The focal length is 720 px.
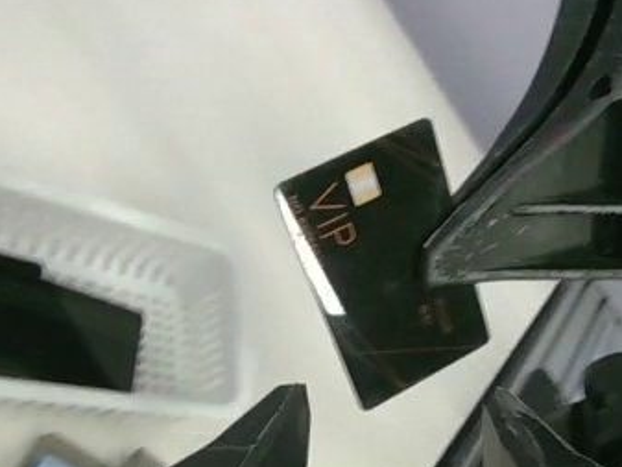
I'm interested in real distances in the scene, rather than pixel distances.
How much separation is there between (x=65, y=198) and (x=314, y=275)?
0.628 feet

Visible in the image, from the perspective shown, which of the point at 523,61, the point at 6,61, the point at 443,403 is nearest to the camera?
the point at 6,61

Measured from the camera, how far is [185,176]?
1.558ft

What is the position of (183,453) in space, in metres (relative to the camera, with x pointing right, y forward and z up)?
(-0.068, 0.381, -0.117)

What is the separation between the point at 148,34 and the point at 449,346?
14.01 inches

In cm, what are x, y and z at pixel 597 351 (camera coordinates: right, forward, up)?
(30.6, 73.7, -12.5)

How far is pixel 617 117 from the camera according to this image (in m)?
0.233

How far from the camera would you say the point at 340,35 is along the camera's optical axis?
67.8 cm

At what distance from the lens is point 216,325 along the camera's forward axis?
406 millimetres

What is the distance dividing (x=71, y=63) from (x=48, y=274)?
14.3 centimetres

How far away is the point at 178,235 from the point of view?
1.312 feet

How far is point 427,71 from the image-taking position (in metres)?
0.766

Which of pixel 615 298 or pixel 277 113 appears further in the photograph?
pixel 615 298

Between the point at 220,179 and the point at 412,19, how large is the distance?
409 millimetres

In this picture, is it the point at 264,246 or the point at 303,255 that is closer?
the point at 303,255

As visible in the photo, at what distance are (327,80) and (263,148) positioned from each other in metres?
0.129

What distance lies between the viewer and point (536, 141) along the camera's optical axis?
0.761 feet

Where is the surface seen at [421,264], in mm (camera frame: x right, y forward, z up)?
(36, 230, -10)

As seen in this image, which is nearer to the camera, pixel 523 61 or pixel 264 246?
pixel 264 246

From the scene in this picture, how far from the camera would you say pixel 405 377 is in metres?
0.237

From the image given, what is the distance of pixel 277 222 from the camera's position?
51.0 centimetres

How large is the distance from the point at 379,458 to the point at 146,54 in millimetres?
308

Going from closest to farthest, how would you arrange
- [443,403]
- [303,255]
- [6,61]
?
[303,255]
[6,61]
[443,403]
